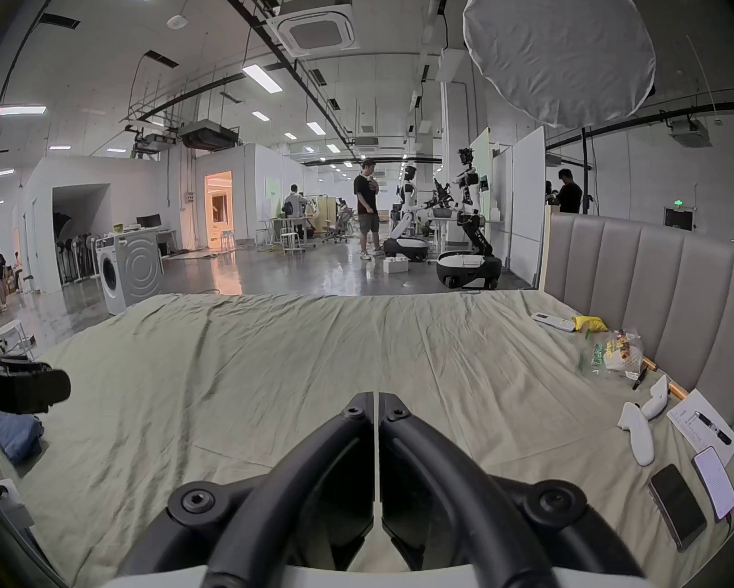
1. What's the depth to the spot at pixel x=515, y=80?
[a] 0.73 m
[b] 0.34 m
[a] 0.73 m
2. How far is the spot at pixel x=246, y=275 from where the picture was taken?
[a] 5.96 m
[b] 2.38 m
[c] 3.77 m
[c] 3.77 m
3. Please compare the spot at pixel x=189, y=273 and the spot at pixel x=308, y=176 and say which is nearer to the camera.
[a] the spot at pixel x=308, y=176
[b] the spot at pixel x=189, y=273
[b] the spot at pixel x=189, y=273
